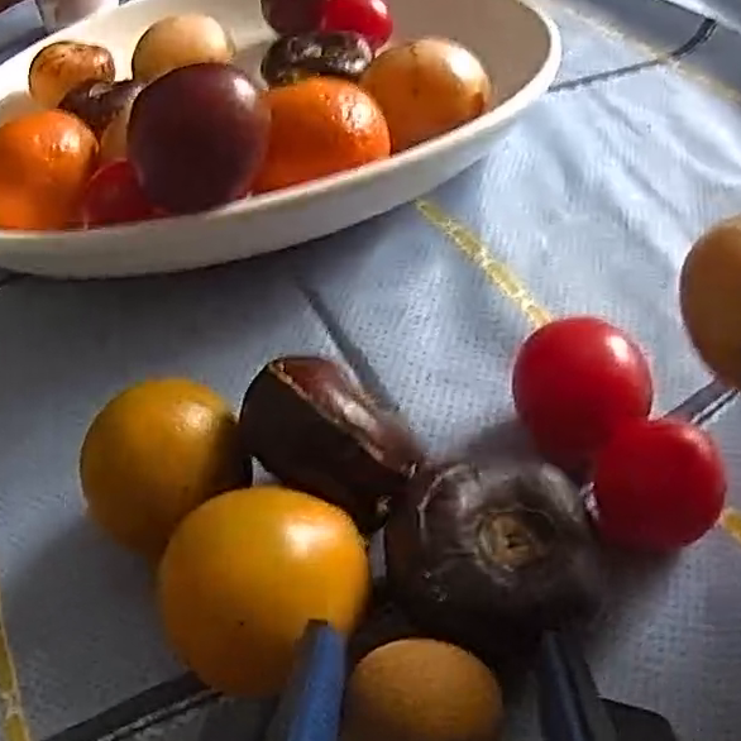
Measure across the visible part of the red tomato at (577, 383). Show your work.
Physical span ≈ 3.0 cm
Edge pixels: (526, 426), (631, 339)
Span in the image = √((631 - 526)² + (426 - 339)²) = 136 px
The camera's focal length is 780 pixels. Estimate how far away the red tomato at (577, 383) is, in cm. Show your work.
Depth = focal length · physical span / span in the image = 780 · 3.0 / 136 = 17.2 cm
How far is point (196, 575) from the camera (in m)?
0.123
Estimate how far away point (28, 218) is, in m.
0.207
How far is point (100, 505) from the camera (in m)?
0.142
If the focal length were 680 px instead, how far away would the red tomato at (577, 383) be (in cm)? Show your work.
Depth = focal length · physical span / span in the image = 680 · 3.0 / 136 = 15.0 cm
